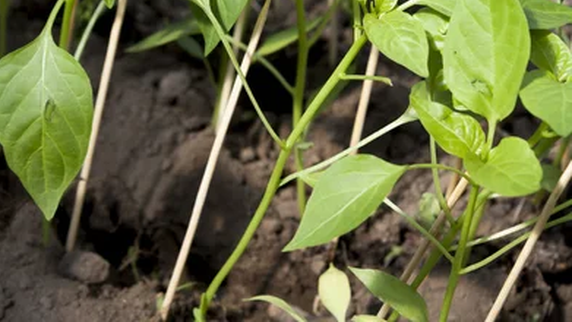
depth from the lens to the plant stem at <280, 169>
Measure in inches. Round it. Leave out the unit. 23
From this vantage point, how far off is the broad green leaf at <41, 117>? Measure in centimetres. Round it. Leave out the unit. 58
